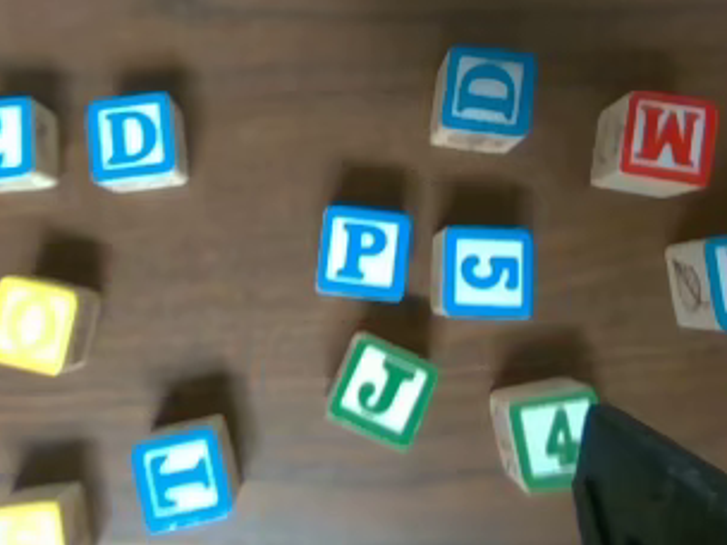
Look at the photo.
Depth check: which is nearer the camera, the surface at <1, 127> or the surface at <591, 503>? Answer in a sentence. Answer: Checking the surface at <1, 127> against the surface at <591, 503>, the one with less depth is the surface at <591, 503>.
What's the camera depth reading for the surface at <622, 397>? Answer in a sentence. Answer: The photo places the surface at <622, 397> at a depth of 31cm.
So how far is the surface at <591, 503> from the surface at <1, 127>? Answer in a sentence. Answer: A string stretched from the surface at <591, 503> to the surface at <1, 127> would measure 25cm.
What's the camera's distance to the surface at <656, 182>? Answer in a sentence. Answer: The photo places the surface at <656, 182> at a depth of 28cm.
